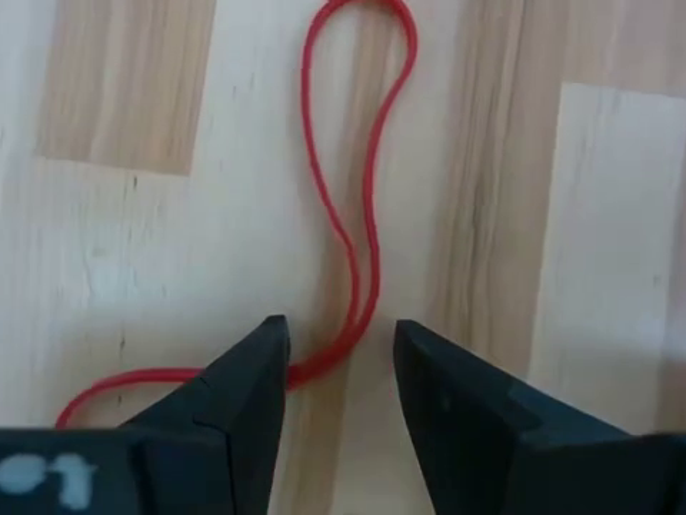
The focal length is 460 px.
Looking at this photo, what's the depth of pixel [595, 382] (metres)? Just the number. Answer: 0.107
Pixel [402, 339] vs pixel [240, 472], which is nearer the lens? Answer: pixel [240, 472]
Between pixel [618, 82] and pixel [17, 369], how far is it (metres)? Just the number. Answer: 0.145
